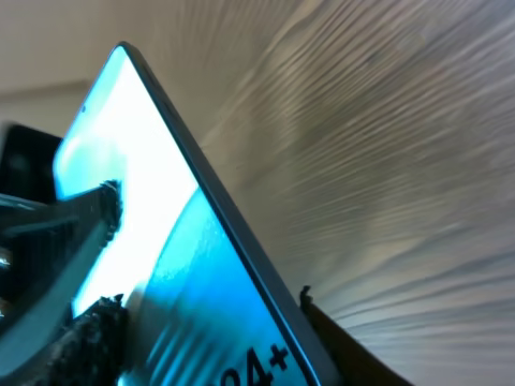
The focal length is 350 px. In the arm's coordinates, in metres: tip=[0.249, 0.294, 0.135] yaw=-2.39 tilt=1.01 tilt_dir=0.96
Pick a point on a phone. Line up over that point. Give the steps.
Phone: at (199, 257)
Spot straight below the gripper: (487, 168)
Gap right in the picture ≈ -0.001 m
Gap up in the picture ≈ 0.023 m (measured parallel to the ground, though from here the point appears below the landing spot)
Picture right, in the arm's axes = (cos(yaw), sin(yaw)) = (cos(-2.39), sin(-2.39)) = (-0.731, -0.683)
Picture up, in the arm's axes = (-sin(yaw), cos(yaw)) = (0.683, -0.731)
Move = gap right * picture right + gap up * picture up = -0.001 * (-0.731, -0.683) + 0.023 * (0.683, -0.731) = (0.016, -0.016) m
Target = tip + move = (0.249, 0.294) + (0.016, -0.016) = (0.265, 0.278) m
Distance to move = sqrt(0.016^2 + (-0.016)^2) = 0.023 m
Lined up before moving (within 0.02 m)? 0.023 >= 0.02, so no
